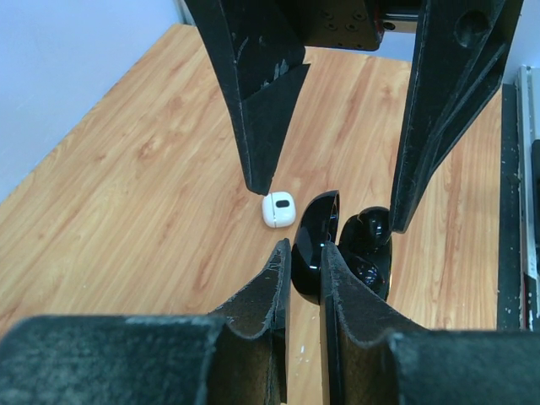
[request] does the surface at (137, 164) sit further than 90 centimetres away from the lens
Answer yes or no.
[reply] no
[request] does the surface at (164, 164) sit further than 40 centimetres away from the lens
Answer yes or no.
[reply] yes
[request] does the surface at (184, 170) sit further than 100 centimetres away from the lens
Answer yes or no.
[reply] no
[request] does the surface at (521, 260) sit further than 59 centimetres away from the lens
Answer yes or no.
[reply] no
[request] does the surface at (382, 85) sit further than 100 centimetres away from the lens
Answer yes or no.
[reply] no
[request] does the surface at (303, 357) sit further than 80 centimetres away from the lens
Answer yes or no.
[reply] no
[request] Determine the distance from the surface at (164, 164) to the surface at (184, 170). Answer in cm. Roughly is fine. Write numbers in words.
[reply] four centimetres
